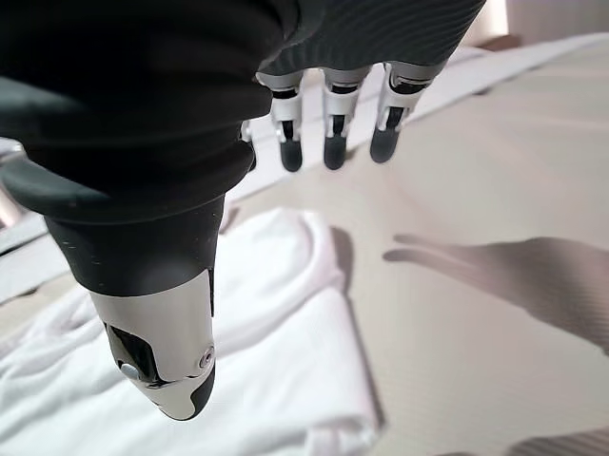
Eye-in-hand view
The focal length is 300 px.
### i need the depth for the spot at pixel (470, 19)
3in

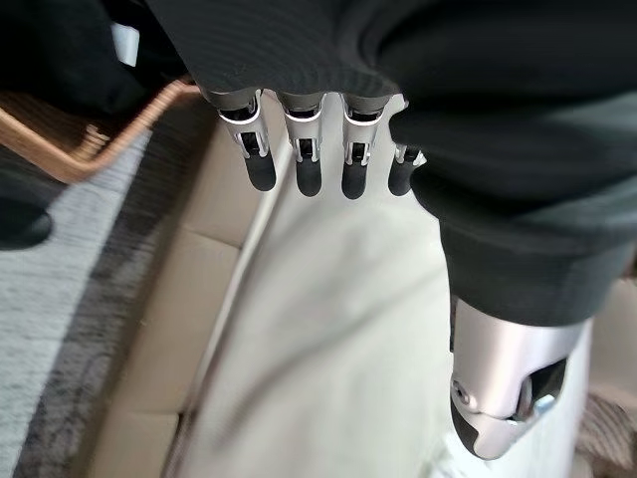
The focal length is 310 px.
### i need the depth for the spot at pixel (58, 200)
18in

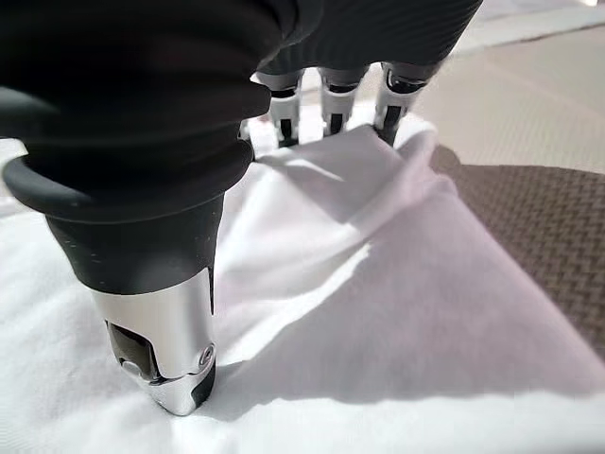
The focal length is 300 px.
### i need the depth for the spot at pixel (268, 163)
6in

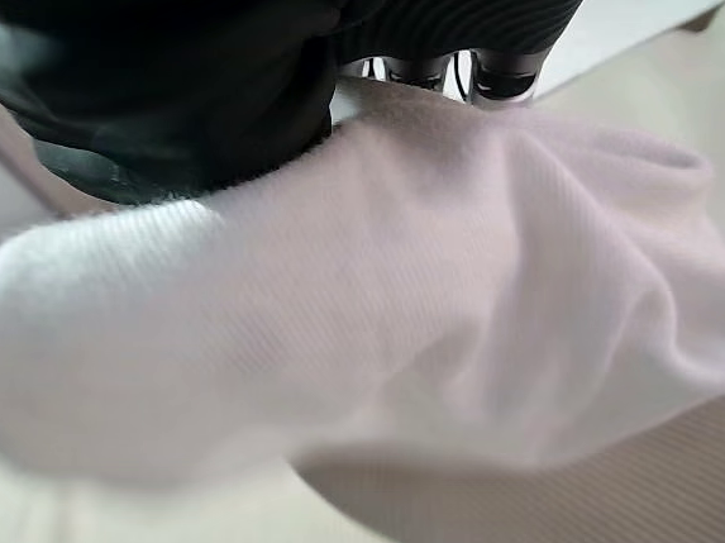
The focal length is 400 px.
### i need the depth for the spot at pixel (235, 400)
3in

